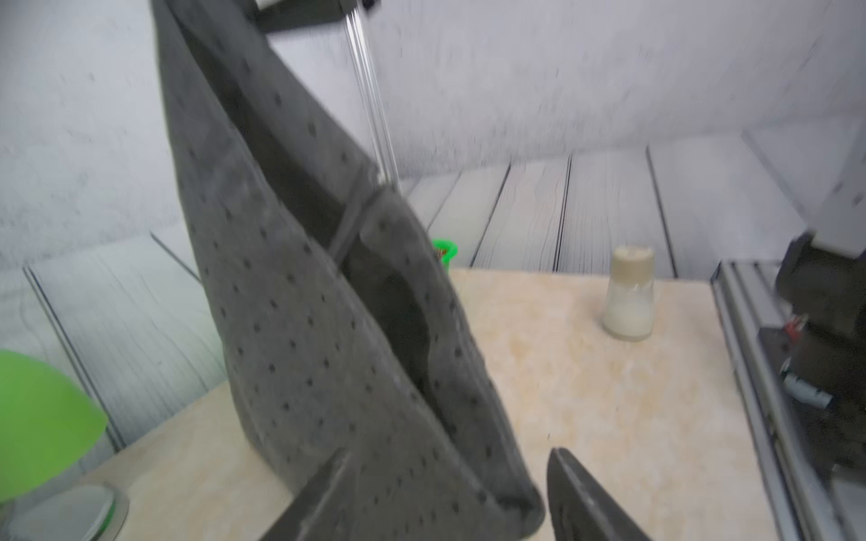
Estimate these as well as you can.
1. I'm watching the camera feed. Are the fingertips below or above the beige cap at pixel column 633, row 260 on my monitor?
below
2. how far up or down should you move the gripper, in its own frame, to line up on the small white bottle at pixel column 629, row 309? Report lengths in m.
down 0.125
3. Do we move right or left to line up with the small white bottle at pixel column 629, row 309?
right
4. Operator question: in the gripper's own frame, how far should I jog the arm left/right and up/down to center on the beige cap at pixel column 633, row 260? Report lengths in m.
right 0.249; down 0.065
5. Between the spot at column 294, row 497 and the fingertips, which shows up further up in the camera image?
the fingertips
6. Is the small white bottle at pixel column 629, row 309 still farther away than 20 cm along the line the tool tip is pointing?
yes
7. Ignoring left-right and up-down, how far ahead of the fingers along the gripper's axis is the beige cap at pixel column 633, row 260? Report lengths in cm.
29.6
